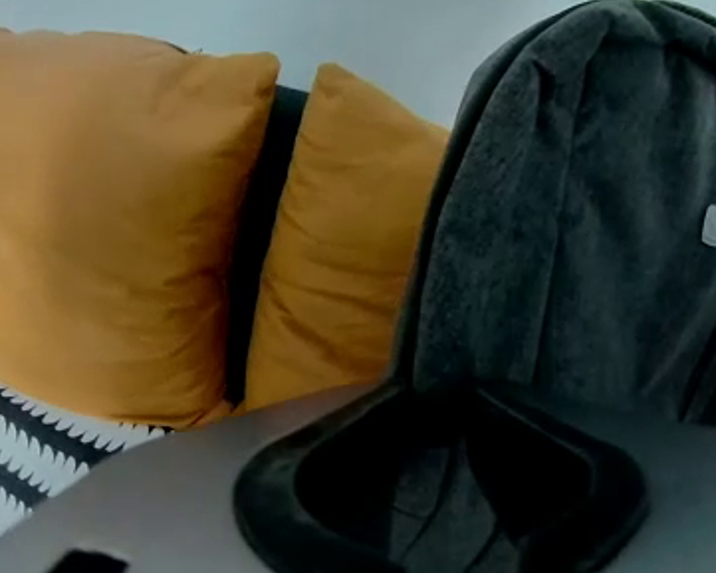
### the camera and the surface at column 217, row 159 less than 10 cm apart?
no

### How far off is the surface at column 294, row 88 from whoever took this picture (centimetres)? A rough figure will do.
around 31 cm

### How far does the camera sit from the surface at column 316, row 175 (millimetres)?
around 244 mm

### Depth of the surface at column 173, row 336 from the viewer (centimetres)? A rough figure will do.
around 27 cm

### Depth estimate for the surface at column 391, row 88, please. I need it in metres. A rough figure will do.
around 0.30 m

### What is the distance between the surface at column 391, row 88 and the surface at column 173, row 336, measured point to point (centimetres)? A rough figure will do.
around 35 cm

